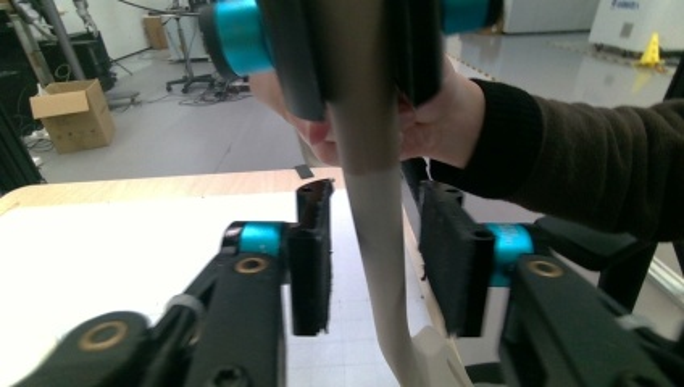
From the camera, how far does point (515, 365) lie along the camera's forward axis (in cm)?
7.4

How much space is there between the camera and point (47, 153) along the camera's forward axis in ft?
7.217

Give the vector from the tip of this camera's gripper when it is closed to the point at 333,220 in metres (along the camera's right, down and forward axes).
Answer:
(-0.020, 0.024, 0.305)

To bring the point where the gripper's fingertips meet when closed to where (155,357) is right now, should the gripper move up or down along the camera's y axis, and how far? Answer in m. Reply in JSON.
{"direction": "down", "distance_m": 0.019}

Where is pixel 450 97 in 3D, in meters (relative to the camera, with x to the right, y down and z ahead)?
(0.064, -0.056, 0.204)

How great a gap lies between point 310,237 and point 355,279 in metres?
0.267

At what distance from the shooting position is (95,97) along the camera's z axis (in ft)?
7.438

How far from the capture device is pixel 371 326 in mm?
287

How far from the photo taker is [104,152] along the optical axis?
2.184 metres

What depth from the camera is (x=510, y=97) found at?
0.771ft

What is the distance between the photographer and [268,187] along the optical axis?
1.620 ft

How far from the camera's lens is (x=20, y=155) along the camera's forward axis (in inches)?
41.51

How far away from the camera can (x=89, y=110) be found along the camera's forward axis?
2.146 metres

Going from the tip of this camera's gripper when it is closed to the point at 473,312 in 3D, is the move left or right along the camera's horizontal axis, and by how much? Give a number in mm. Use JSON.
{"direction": "right", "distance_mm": 20}

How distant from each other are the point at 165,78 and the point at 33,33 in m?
1.158

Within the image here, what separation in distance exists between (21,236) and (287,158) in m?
1.640

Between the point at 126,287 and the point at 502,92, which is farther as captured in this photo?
the point at 126,287

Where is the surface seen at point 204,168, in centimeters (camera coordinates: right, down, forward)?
(-76.9, -13.9, 194.7)

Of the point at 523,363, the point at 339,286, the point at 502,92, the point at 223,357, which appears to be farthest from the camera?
the point at 339,286

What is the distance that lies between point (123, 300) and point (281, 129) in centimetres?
217.0

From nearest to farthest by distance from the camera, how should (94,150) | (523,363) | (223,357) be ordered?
(223,357)
(523,363)
(94,150)

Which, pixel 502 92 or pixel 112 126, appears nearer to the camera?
pixel 502 92

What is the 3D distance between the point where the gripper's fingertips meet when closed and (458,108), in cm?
13.6

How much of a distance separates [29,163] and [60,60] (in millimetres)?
2485

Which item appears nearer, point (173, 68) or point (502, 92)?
point (502, 92)

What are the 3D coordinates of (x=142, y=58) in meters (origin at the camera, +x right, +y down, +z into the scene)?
(-2.424, -1.638, 4.223)

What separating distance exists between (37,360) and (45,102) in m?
2.410
